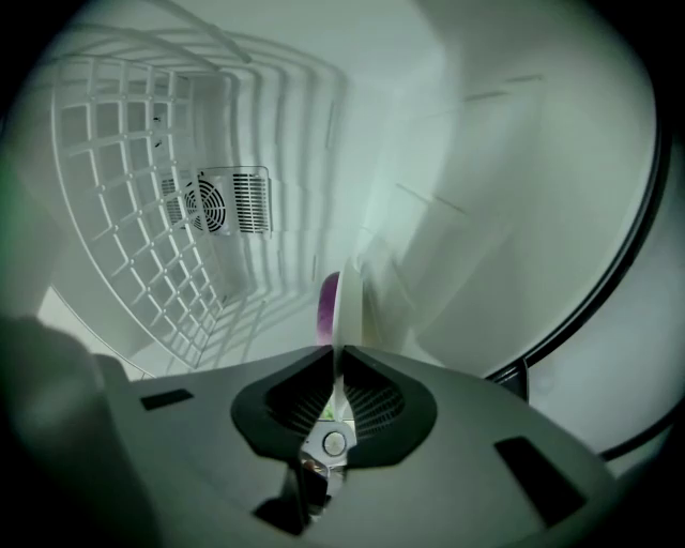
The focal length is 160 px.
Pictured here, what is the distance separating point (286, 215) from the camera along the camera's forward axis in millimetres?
221

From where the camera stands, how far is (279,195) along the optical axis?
20.1 cm

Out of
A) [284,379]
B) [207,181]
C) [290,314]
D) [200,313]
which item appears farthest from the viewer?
[290,314]

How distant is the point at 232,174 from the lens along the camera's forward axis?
0.17 m

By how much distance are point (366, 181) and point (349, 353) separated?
19.4cm

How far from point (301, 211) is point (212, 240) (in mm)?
156

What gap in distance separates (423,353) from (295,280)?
0.827ft

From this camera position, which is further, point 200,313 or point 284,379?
point 200,313

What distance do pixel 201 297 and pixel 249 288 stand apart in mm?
105

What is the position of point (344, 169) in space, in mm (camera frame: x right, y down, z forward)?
(4, -125, 183)

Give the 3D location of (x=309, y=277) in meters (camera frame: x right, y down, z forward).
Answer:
(-0.057, 0.014, 0.296)

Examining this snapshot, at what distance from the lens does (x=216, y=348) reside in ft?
0.68

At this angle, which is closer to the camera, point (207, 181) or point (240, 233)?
point (207, 181)

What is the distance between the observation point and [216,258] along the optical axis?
24.0cm

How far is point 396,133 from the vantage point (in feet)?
0.48

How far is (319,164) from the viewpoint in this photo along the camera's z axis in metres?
0.18

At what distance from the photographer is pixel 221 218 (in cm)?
20.5

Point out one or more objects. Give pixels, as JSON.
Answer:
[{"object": "plate", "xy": [347, 306]}]
